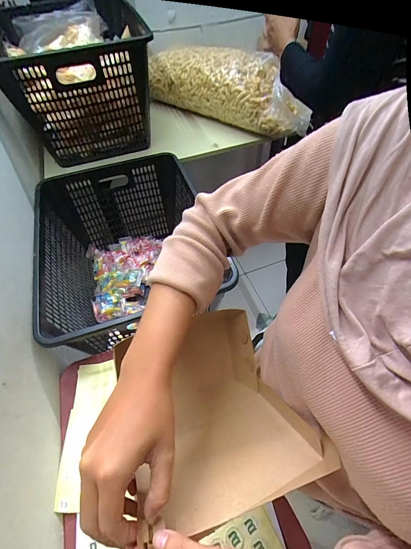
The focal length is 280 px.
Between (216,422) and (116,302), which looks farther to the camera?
(116,302)

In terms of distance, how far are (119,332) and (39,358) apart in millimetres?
157

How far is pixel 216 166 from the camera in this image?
99.2 centimetres

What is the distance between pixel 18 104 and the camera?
75.8 centimetres

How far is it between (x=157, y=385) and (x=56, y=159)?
0.933 metres

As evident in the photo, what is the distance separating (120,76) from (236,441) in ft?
2.969

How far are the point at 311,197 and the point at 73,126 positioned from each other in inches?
34.02

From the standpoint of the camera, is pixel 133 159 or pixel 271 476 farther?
pixel 133 159

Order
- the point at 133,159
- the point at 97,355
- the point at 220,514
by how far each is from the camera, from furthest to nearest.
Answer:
the point at 133,159 → the point at 97,355 → the point at 220,514

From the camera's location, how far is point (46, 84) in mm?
730

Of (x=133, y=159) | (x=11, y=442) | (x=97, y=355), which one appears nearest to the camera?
(x=11, y=442)

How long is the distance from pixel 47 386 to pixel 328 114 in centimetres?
94.5

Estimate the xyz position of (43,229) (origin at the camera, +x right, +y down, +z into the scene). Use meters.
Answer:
(-0.457, -0.127, 0.799)

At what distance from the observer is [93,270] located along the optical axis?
1.003 meters

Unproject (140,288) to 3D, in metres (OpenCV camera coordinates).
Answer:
(-0.220, 0.048, 0.963)

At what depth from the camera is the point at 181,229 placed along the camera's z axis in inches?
12.53

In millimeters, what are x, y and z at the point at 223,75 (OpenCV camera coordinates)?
(59, -647, 925)

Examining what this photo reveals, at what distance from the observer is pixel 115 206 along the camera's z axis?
0.998 m

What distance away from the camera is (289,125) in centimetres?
89.2

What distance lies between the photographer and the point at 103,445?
0.689 feet

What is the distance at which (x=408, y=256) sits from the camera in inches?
7.67

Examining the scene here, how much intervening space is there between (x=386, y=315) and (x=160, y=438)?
196 mm

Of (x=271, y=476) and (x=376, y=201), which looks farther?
(x=271, y=476)
